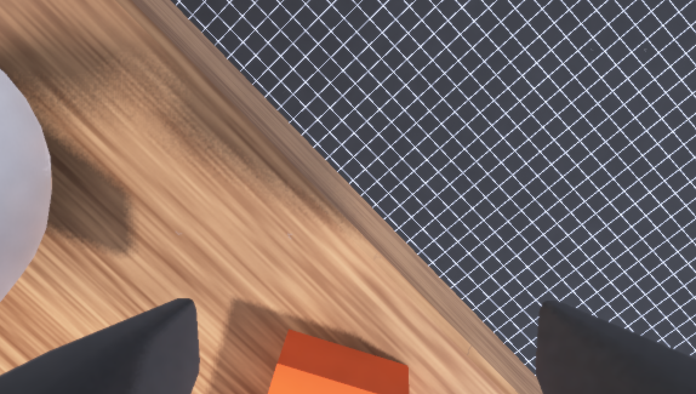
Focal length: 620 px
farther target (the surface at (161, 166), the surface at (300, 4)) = surface at (300, 4)
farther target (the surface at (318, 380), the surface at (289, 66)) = surface at (289, 66)
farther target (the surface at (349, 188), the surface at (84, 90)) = surface at (349, 188)
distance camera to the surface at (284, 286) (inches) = 5.9
